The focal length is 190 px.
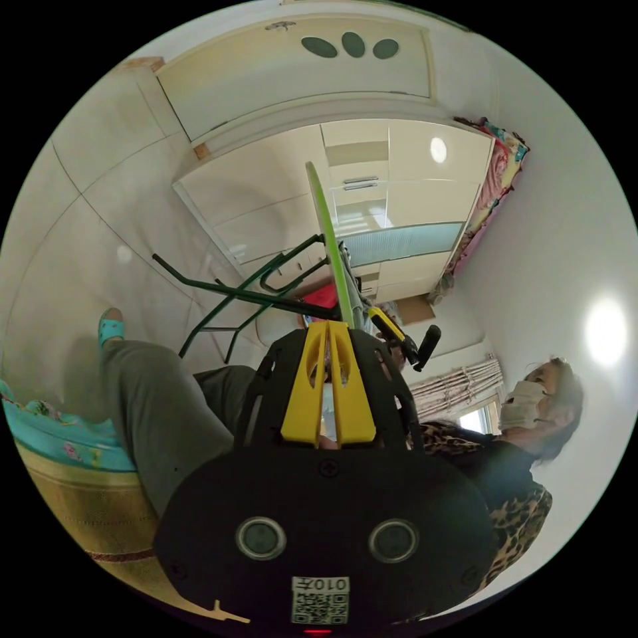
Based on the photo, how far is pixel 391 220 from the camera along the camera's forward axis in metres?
1.544

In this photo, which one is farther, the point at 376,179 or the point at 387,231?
the point at 387,231

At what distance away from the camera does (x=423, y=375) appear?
8.778 feet

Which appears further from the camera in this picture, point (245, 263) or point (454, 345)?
point (454, 345)

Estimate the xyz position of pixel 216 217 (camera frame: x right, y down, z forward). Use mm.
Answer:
(-780, -808, 1130)

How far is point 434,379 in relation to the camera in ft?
8.225

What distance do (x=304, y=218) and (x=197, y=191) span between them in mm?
840

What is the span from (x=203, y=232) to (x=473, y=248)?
3.417m

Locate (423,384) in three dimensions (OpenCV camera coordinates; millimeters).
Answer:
(1548, 883, 2494)

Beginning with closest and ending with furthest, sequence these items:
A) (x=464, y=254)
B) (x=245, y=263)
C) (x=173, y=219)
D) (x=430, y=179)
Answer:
(x=173, y=219) → (x=430, y=179) → (x=245, y=263) → (x=464, y=254)

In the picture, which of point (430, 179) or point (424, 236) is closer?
point (430, 179)

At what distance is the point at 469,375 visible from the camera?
2.372 metres

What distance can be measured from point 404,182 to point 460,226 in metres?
1.083

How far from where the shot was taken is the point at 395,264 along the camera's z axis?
2.196 m

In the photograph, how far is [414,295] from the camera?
3.052 meters

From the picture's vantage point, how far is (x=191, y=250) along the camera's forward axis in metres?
1.035

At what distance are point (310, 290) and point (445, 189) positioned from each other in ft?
6.223

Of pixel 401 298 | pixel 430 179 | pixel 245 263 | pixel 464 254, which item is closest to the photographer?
pixel 430 179

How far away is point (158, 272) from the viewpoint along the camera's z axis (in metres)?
0.741

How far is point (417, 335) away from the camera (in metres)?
3.026

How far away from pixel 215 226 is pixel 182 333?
86.9 cm

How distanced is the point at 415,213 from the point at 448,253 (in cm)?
103.6

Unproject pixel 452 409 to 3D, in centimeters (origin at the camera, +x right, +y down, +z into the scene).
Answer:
(205.4, 131.2, 232.5)
